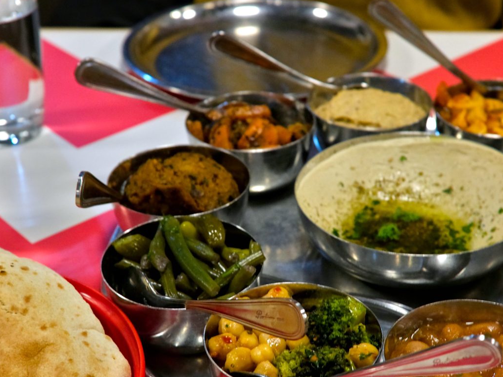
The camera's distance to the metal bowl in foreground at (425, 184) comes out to 0.794 m.
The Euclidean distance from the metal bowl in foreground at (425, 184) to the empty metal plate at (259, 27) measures 0.328 m.
